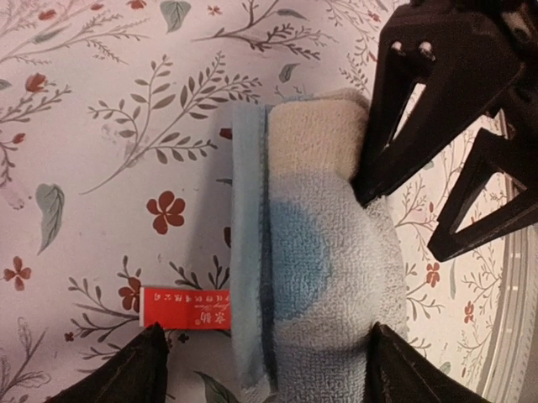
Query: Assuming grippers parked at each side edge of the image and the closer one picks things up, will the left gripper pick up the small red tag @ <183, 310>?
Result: Yes
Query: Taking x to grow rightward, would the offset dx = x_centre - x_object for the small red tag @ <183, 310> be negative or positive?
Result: Positive
